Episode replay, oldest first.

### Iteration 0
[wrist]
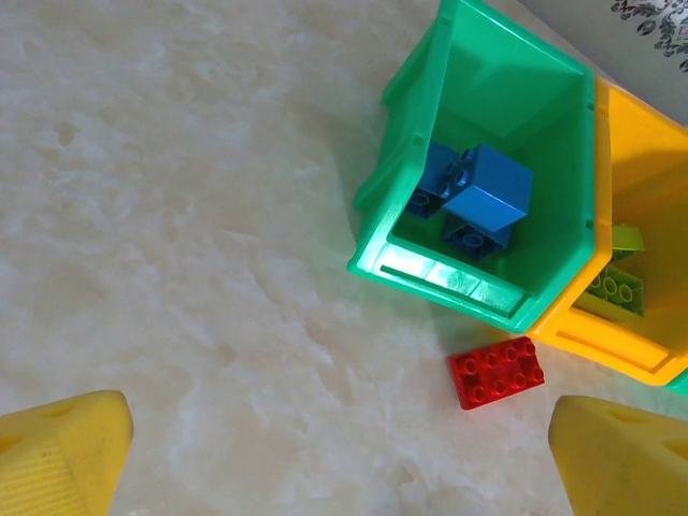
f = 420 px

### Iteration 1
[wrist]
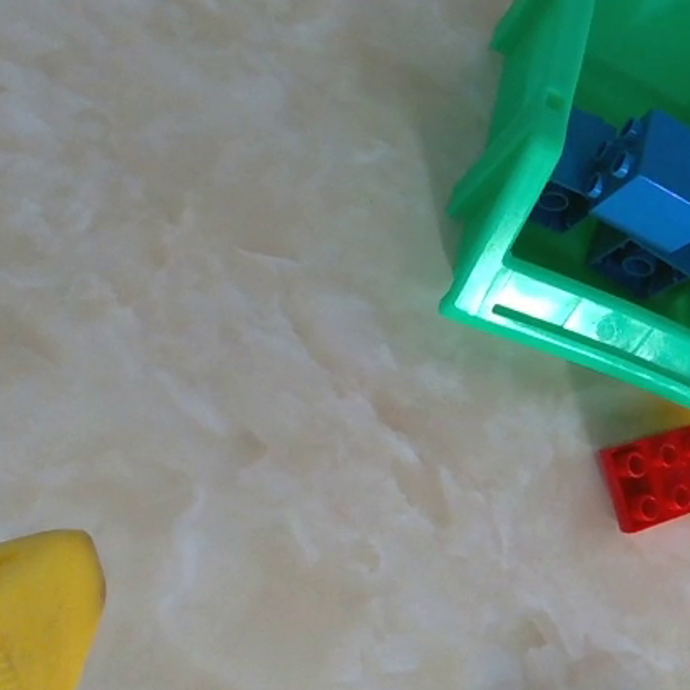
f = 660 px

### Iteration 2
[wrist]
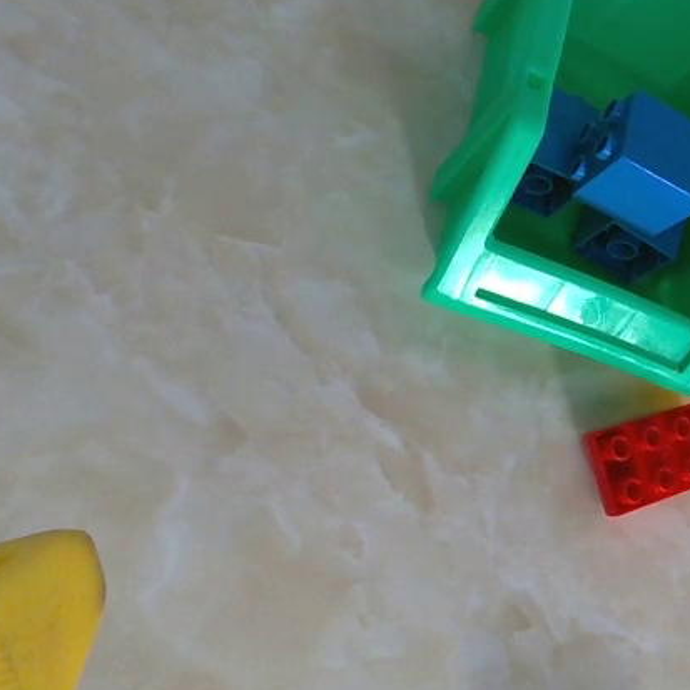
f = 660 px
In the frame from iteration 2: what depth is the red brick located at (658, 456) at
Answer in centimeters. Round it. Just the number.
25

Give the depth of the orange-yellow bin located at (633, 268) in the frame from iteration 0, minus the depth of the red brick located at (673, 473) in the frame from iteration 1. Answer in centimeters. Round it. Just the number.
8

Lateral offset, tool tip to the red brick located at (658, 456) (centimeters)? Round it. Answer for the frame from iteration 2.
9 to the right

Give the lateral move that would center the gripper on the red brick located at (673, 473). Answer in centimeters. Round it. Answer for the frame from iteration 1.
10 to the right

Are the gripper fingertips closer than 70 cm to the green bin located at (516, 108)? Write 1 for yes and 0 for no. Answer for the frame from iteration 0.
1

